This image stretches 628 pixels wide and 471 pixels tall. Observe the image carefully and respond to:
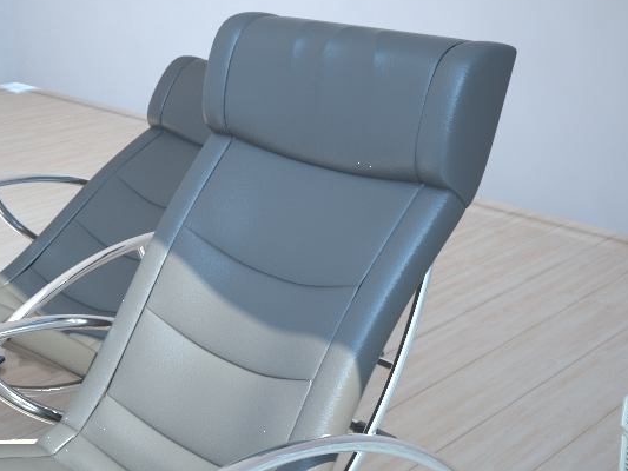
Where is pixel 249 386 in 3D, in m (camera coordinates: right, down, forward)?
(-0.13, 0.30, 2.12)

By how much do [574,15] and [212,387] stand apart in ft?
9.38

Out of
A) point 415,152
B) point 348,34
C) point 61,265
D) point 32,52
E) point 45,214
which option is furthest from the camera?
point 32,52

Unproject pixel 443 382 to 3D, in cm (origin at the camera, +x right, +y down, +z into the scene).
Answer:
(41, 46, 335)

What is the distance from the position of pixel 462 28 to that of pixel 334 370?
317cm

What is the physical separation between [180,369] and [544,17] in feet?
9.42

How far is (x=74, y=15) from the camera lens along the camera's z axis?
700 centimetres

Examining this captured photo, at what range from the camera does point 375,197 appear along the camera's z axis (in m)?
2.12

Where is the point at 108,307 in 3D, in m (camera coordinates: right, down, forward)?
(-0.58, 0.20, 2.99)

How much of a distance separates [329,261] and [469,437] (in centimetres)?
115

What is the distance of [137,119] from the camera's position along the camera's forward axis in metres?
6.76

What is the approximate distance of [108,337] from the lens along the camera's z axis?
2.34 meters

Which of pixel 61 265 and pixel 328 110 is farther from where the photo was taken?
pixel 61 265

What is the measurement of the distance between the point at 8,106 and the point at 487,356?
470cm

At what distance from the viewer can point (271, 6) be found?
5.66m

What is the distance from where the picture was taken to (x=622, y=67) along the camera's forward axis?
14.1ft

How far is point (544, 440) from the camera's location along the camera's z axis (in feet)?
9.88

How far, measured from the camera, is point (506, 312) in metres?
3.84

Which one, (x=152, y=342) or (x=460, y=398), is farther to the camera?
(x=460, y=398)

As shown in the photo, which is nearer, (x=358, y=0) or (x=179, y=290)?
(x=179, y=290)

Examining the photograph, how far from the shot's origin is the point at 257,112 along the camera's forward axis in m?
2.33

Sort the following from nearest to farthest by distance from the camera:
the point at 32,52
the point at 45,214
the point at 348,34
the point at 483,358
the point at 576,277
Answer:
the point at 348,34 < the point at 483,358 < the point at 576,277 < the point at 45,214 < the point at 32,52

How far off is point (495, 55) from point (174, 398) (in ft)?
3.16
